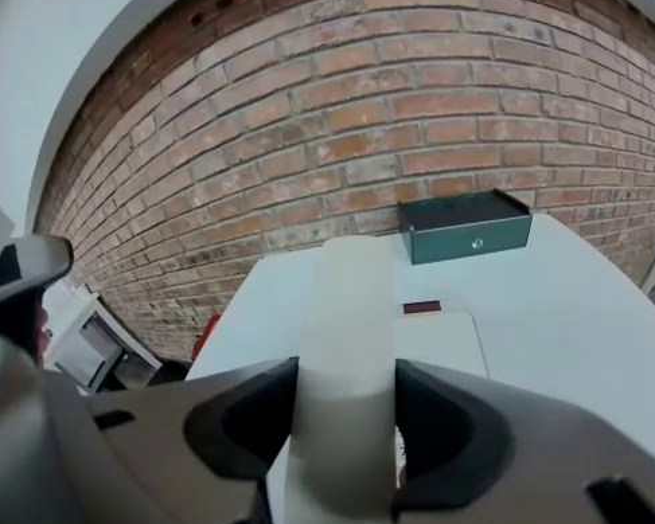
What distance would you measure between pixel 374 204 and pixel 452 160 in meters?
0.198

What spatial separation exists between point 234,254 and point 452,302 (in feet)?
1.864

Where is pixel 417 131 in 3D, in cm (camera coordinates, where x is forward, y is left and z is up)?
(34.0, -17.6, 26.4)

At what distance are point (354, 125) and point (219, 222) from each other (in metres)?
0.421

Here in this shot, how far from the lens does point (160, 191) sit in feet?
1.619

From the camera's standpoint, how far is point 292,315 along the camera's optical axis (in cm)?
35.7

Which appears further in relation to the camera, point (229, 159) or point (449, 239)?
point (229, 159)

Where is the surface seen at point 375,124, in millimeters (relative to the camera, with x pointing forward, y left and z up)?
(347, -91, 273)

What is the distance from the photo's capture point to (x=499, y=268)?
28.4 centimetres

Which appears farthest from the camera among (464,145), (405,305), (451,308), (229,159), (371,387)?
(229,159)

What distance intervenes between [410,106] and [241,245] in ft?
1.757

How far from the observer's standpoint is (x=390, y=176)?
1.317 ft

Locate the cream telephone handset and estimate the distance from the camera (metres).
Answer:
[344, 320], 0.093 metres

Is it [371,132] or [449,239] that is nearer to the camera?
[449,239]

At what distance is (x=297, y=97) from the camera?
338 mm

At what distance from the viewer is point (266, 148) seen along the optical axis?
1.323ft

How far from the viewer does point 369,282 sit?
0.102 m

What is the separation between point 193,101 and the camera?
0.353 meters
